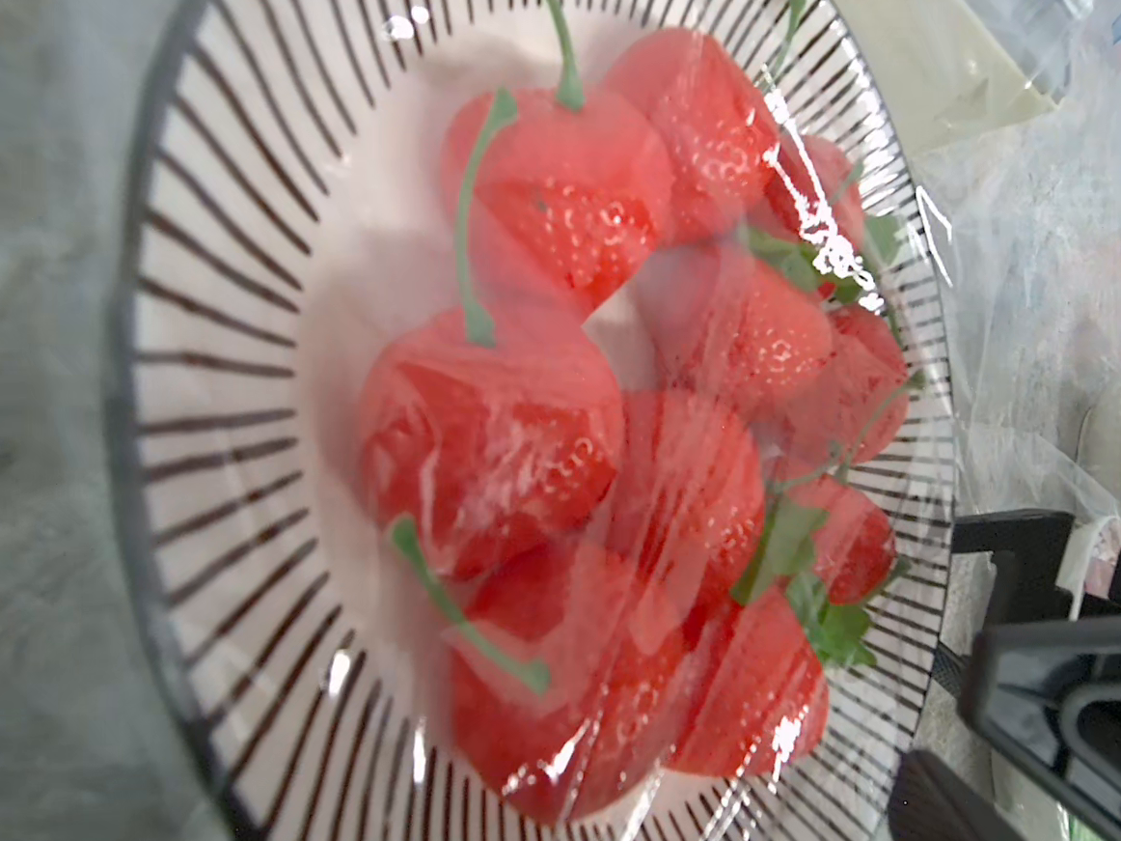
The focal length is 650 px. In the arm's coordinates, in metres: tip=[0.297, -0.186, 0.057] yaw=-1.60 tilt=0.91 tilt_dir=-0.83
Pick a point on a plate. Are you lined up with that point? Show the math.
Plate: pixel (358, 9)
Going straight down, the gripper lands at: (596, 757)
Error right in the image ≈ -0.032 m
Error up in the image ≈ 0.116 m
Image right, in the arm's axes = (cos(yaw), sin(yaw)) = (cos(-1.60), sin(-1.60)) = (-0.029, -1.000)
Image up, in the arm's axes = (-sin(yaw), cos(yaw)) = (1.000, -0.029)
Move = error right * image right + error up * image up = -0.032 * (-0.029, -1.000) + 0.116 * (1.000, -0.029) = (0.117, 0.029) m
Goal = tip + move = (0.297, -0.186) + (0.117, 0.029) = (0.414, -0.157) m
Distance to move = sqrt(0.117^2 + 0.029^2) = 0.121 m
Lined up (within 0.02 m)? 0.121 >= 0.02, so no
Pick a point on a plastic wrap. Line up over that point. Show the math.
Plastic wrap: pixel (538, 443)
Going straight down, the gripper lands at: (596, 757)
Error right in the image ≈ -0.011 m
Error up in the image ≈ 0.046 m
Image right, in the arm's axes = (cos(yaw), sin(yaw)) = (cos(-1.60), sin(-1.60)) = (-0.029, -1.000)
Image up, in the arm's axes = (-sin(yaw), cos(yaw)) = (1.000, -0.029)
Move = error right * image right + error up * image up = -0.011 * (-0.029, -1.000) + 0.046 * (1.000, -0.029) = (0.046, 0.010) m
Goal = tip + move = (0.297, -0.186) + (0.046, 0.010) = (0.343, -0.176) m
Distance to move = sqrt(0.046^2 + 0.010^2) = 0.047 m
Already lined up (within 0.02 m)? 0.047 >= 0.02, so no
